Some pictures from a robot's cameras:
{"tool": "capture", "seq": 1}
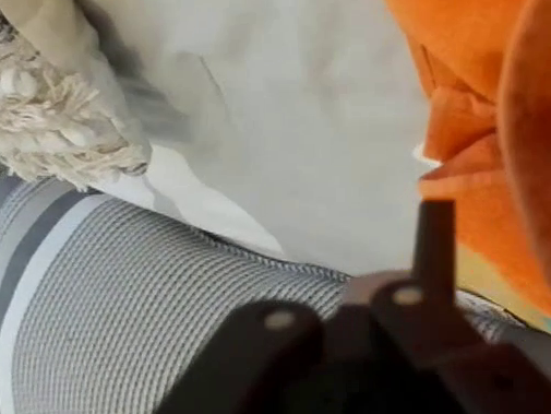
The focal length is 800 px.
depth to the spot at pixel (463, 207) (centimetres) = 28.7
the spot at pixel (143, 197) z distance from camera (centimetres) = 68.4
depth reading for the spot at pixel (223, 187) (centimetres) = 57.0
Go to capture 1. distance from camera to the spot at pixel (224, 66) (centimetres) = 43.6
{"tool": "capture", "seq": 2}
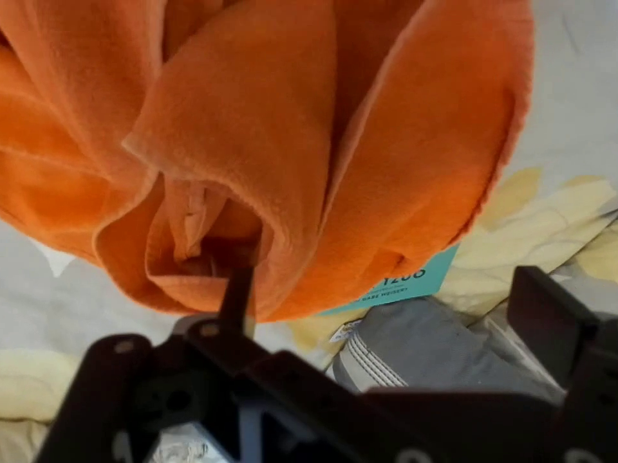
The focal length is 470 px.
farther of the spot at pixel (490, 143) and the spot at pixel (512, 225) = spot at pixel (512, 225)
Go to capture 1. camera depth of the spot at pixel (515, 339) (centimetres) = 48.9
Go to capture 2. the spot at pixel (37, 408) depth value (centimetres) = 49.1
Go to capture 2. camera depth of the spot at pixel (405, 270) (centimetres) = 32.1
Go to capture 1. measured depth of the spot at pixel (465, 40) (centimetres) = 25.9
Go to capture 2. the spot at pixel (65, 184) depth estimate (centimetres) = 31.8
